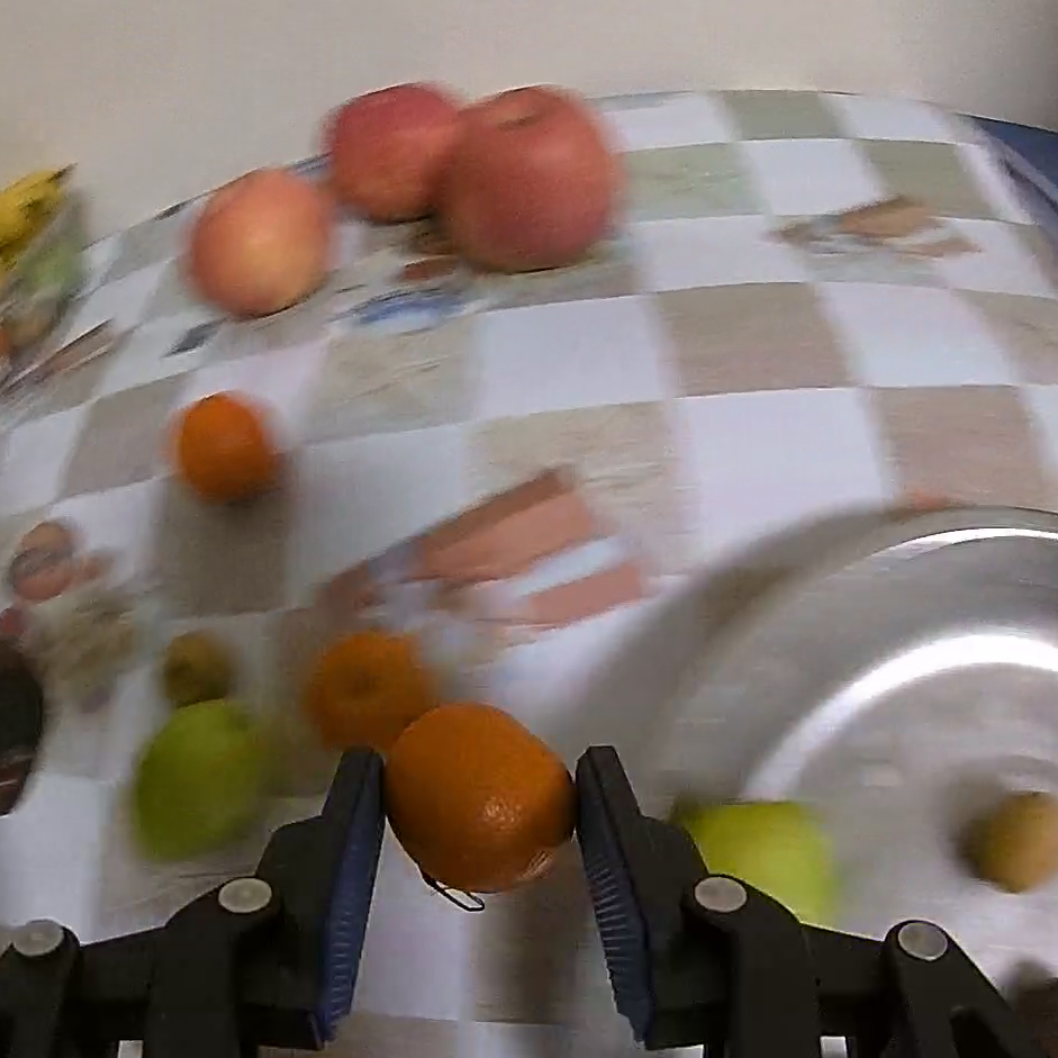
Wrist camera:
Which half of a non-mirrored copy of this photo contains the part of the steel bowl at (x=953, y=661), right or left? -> Right
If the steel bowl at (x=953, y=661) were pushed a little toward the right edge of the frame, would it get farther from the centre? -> Yes
